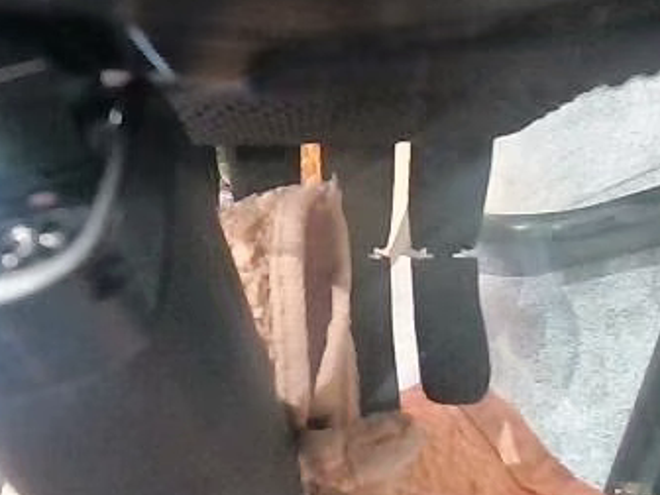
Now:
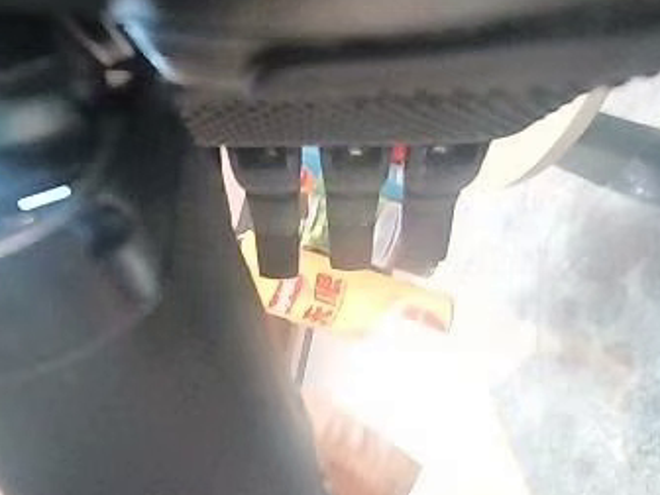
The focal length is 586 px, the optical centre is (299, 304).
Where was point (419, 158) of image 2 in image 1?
on the gripper
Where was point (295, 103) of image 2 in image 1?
on the gripper
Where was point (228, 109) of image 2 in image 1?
on the gripper
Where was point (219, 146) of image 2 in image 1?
on the gripper
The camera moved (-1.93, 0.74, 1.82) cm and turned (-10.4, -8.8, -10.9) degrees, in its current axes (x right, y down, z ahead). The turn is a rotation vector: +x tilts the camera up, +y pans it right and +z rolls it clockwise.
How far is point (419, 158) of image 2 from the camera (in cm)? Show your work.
Same point in image 1: it moves with the camera, so can't triangulate
Estimated depth ≈ 11.0 cm
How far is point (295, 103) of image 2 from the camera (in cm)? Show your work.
Same point in image 1: it moves with the camera, so can't triangulate
Estimated depth ≈ 6.5 cm
